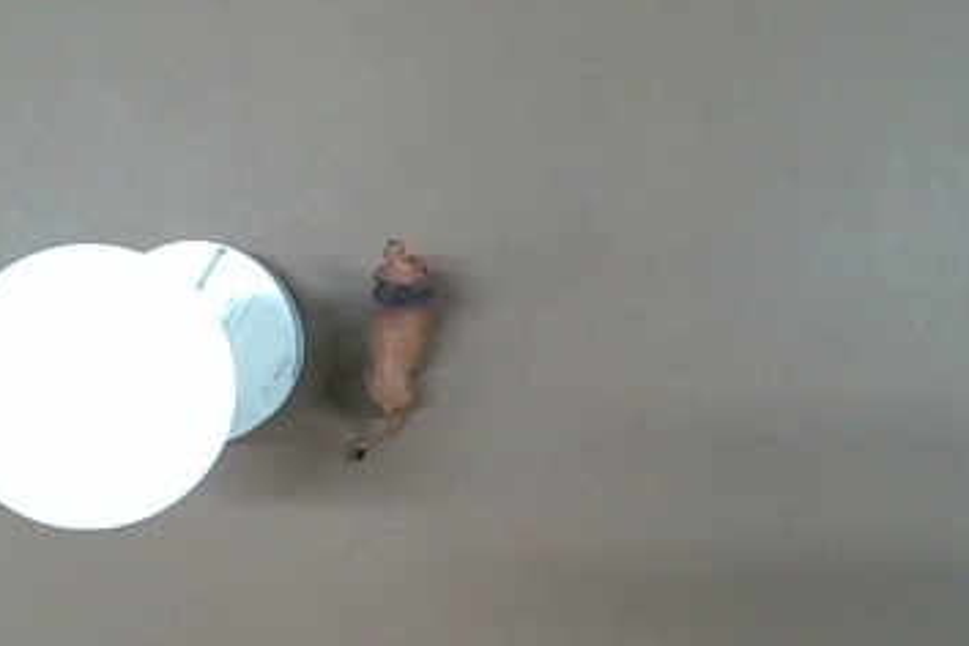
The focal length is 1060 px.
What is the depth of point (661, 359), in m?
0.632
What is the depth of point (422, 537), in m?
0.654
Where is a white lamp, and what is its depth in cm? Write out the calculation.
Position in the image: (102, 368)
Opposite edges: (121, 250), (121, 524)
Size in the image = 524 − 250 = 274 px
Physical size ≈ 11.1 cm
Distance = focal length × physical size / size in the image = 1060 × 11.1 / 274 = 42.9 cm
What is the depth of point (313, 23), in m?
0.616
